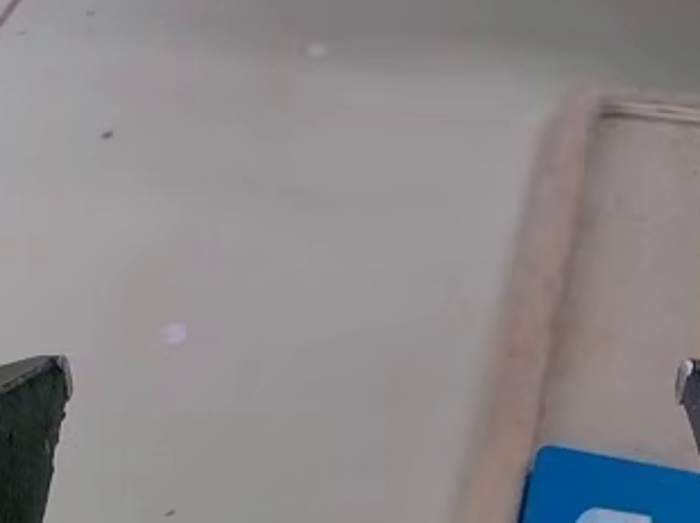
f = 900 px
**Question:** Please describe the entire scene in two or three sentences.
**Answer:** A pale, greyish surface with a few small specks fills most of the view. On the right is part of a shallow, light brown tray with a raised rim, and a flat blue object with a white marking lies at its lower end. Dark gripper fingers are visible at the left and right edges.

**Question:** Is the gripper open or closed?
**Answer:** The gripper is open.

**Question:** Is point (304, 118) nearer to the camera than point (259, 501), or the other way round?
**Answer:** point (259, 501)

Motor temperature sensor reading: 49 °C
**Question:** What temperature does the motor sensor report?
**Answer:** 49 °C

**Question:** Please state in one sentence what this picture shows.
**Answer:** The picture shows a close view of a pale surface with part of a light brown tray holding a blue object with a white marking, seen between two dark gripper fingers.

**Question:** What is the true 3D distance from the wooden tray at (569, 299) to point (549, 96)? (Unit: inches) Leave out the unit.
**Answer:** 2.4

